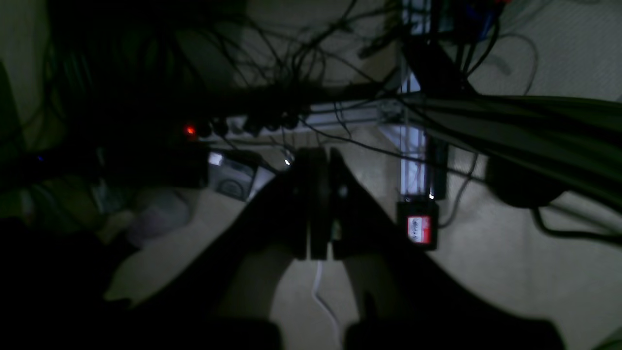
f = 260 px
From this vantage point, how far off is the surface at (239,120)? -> 43.1 centimeters
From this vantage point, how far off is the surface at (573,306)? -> 45.7 centimeters
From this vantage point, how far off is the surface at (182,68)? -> 42.4 centimeters
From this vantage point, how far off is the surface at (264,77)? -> 41.6 centimeters
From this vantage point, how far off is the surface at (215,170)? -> 44.5 centimeters
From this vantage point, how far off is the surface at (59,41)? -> 43.0 centimeters
